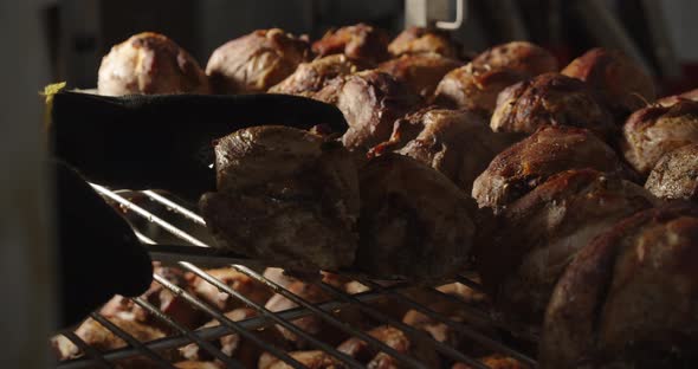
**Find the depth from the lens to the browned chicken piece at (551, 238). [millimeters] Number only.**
912

